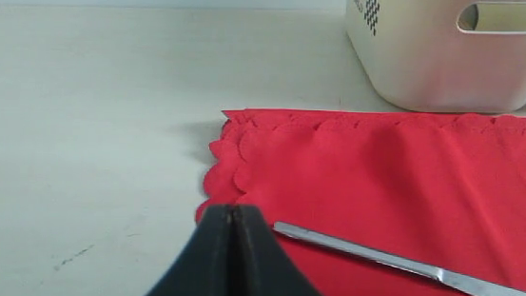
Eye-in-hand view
- Which way should I slide the crop box to centre the cloth at pixel (x=385, y=173), left or right?
- right
- If a rail moved the gripper sideways until it reached the metal knife at pixel (x=403, y=266), would it carry the gripper right or left in the camera image?
- right
- If the camera were level and pointing due south, would the metal knife at pixel (x=403, y=266) be toward the west or east?
- west
- Relative to the cream bin at pixel (x=441, y=31), is the camera's pointing error a rightward one?
- no
